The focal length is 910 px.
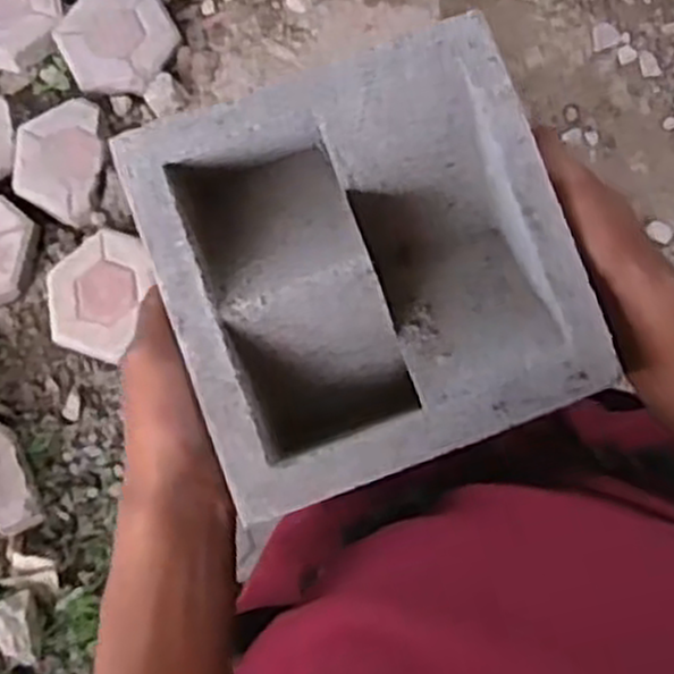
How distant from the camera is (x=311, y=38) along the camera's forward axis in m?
1.624

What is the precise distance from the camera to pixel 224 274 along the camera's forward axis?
46.2 centimetres

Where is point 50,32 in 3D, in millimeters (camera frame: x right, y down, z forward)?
(-509, -543, 1628)

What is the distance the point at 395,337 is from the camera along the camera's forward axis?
0.472m

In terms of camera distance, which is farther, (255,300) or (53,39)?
(53,39)

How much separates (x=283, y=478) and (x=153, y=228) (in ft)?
0.443

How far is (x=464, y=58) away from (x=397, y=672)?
11.31 inches

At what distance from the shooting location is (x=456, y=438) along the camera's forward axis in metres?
0.440

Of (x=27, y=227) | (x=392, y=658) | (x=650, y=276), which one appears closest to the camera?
(x=392, y=658)

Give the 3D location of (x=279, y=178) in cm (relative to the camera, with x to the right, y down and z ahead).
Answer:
(-3.1, -8.6, 49.6)

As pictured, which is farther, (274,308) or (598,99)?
(598,99)

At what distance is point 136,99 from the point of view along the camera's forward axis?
1597 mm

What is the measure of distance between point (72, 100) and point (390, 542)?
1.323 metres

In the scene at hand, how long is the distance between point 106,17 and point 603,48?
89.4cm

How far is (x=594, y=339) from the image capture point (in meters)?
0.439

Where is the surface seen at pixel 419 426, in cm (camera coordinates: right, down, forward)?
(4.0, 4.3, 44.2)

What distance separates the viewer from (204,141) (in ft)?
1.473

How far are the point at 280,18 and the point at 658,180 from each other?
743 millimetres

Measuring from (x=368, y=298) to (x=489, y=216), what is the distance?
93 millimetres

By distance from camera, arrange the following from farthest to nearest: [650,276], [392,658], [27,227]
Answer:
[27,227] > [650,276] > [392,658]

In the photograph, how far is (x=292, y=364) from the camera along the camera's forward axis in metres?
0.474

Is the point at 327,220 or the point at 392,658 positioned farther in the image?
the point at 327,220

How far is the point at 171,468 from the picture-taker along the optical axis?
17.26 inches
